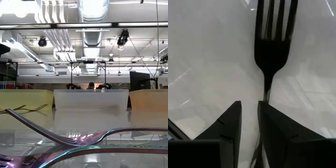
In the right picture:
[INFO] wrist frame vert delta from the gripper axis to the dark fork at pixel (273, 39) (meters; use signs: + is down): -0.047
[INFO] distance from camera to the dark fork at pixel (273, 39) (meters): 0.105
[INFO] lateral gap from the fingertips to the dark fork at pixel (273, 39) (meters; count right as positive): +0.014
